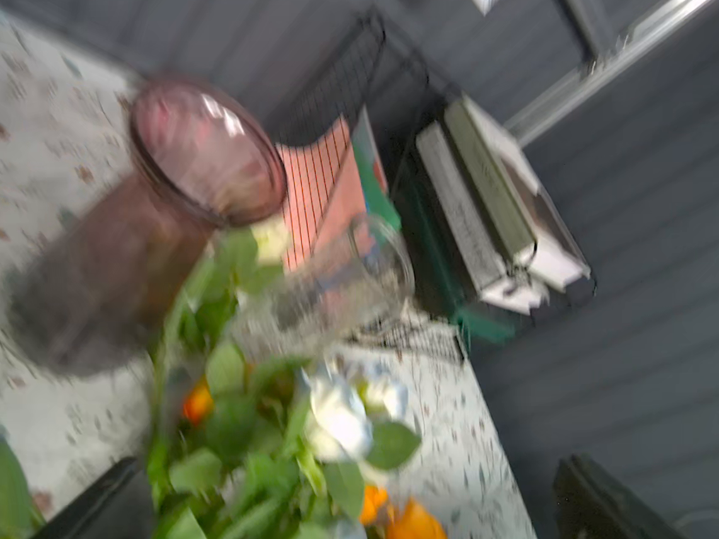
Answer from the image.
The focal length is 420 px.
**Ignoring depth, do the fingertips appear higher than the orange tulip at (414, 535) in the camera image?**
Yes.

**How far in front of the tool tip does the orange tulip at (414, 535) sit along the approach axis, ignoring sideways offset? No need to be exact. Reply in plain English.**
The fingertips would draw even with the orange tulip at (414, 535) after a forward move of 18 cm.

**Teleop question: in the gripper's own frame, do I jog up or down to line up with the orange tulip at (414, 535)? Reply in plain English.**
In the tool frame, the vertical direction toward the orange tulip at (414, 535) is down.

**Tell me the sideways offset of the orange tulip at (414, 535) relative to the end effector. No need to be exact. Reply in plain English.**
The side offset from the fingertips to the orange tulip at (414, 535) works out to 6 cm right.

